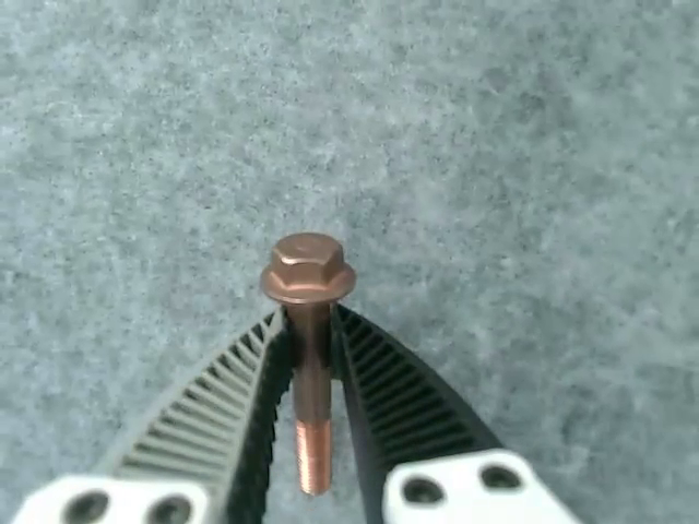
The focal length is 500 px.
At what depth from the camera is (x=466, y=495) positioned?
7.0 cm

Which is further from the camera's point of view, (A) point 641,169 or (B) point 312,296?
(A) point 641,169

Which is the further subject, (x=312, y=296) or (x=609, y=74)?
(x=609, y=74)

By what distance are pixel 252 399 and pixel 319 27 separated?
0.433 ft

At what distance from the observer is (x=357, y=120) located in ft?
0.559

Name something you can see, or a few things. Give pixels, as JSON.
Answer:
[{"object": "copper bolt", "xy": [308, 271]}]

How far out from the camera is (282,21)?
17.2 cm

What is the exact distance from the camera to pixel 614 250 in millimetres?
169

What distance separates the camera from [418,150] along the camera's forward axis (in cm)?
17.0

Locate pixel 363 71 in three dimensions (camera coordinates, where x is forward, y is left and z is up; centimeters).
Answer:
(17.1, -0.8, 6.6)

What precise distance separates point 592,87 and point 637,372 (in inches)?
3.90

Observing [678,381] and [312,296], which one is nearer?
[312,296]

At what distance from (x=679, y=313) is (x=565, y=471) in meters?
0.066

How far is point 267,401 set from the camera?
10.2 centimetres

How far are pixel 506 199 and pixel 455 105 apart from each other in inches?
1.45

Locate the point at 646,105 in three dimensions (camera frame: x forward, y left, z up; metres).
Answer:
(0.174, -0.108, 0.055)

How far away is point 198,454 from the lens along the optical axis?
0.270ft

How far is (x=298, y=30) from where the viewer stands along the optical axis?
0.172m
